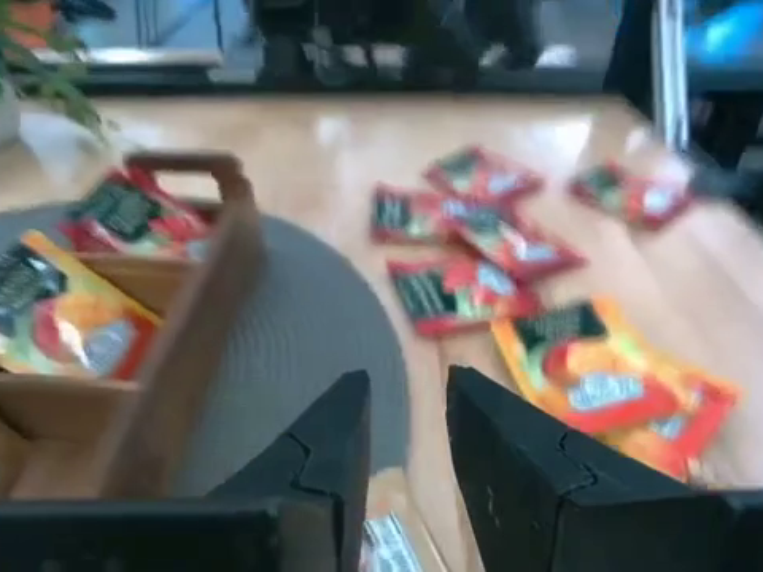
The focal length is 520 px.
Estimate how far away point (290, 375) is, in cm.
25.4
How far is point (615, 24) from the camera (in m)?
0.554
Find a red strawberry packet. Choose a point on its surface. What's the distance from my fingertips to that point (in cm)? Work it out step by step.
Where the fingertips would meet: pixel (403, 382), depth ≈ 11.0 cm
Red strawberry packet: pixel (646, 200), depth ≈ 37.3 cm
Ahead = object depth - fingertip depth = 37.3 - 11.0 = 26.3 cm
Right of the fingertips ≈ 20.1 cm
Down from the fingertips ≈ -8.5 cm
Distance = sqrt(ahead^2 + right^2 + down^2) = sqrt(26.3^2 + 20.1^2 + (-8.5)^2) = 34.2 cm
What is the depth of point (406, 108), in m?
0.532
